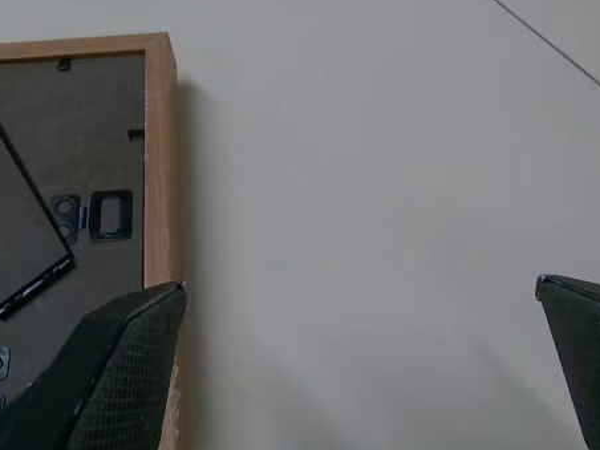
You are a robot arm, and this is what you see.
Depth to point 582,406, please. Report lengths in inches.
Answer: 3.4 inches
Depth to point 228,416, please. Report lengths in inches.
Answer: 6.5 inches
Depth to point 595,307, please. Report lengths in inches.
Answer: 3.2 inches
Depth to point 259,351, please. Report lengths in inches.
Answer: 7.0 inches
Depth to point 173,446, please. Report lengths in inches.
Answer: 5.7 inches
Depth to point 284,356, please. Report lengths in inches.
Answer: 6.9 inches
